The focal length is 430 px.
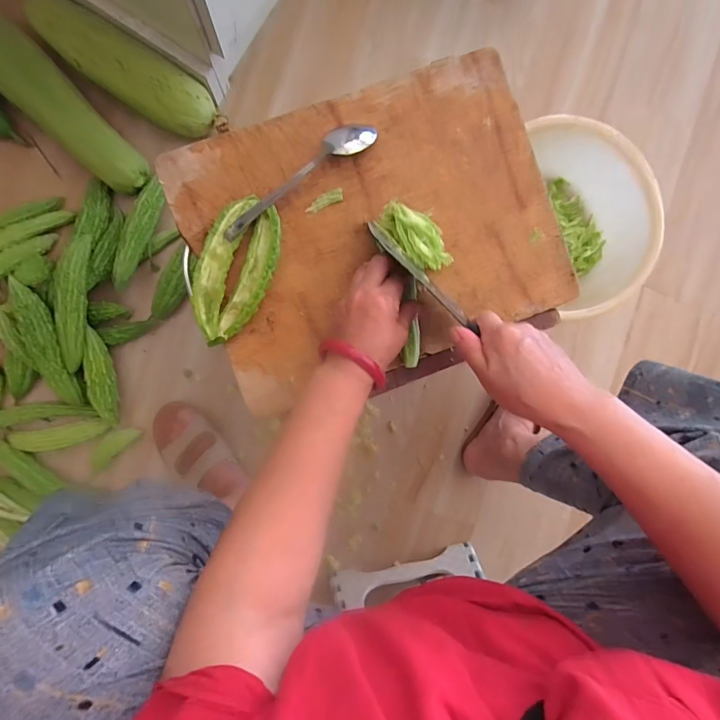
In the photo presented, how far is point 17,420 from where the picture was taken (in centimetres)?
65.0

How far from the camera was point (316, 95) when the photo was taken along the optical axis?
69.4 centimetres

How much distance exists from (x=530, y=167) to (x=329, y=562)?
2.091ft

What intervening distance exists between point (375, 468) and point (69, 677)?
0.491 metres

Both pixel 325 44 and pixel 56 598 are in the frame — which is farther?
pixel 325 44

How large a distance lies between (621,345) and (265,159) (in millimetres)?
630

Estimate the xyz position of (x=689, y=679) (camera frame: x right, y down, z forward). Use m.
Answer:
(0.176, 0.170, 0.227)

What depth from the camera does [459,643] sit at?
28.3cm

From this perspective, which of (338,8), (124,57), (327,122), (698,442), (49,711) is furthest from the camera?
(338,8)

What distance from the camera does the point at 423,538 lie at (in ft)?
2.335

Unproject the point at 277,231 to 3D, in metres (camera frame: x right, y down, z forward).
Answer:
(-0.084, -0.131, 0.432)

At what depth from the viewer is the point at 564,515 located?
0.710 m

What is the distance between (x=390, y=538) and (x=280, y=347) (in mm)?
414

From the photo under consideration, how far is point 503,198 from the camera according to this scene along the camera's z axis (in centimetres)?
47.2

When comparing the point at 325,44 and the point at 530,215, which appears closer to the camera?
the point at 530,215

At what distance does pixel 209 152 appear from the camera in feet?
1.463

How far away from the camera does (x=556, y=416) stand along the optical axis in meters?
0.328

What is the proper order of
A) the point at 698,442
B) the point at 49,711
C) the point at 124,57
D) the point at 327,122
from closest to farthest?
1. the point at 49,711
2. the point at 698,442
3. the point at 327,122
4. the point at 124,57

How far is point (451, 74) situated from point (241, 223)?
28.1 cm

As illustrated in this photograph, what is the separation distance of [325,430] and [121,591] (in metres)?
0.176

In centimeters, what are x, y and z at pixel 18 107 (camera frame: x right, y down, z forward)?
(-48.2, -35.7, 60.1)

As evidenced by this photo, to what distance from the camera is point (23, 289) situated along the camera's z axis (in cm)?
57.6

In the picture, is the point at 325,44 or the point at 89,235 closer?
the point at 89,235
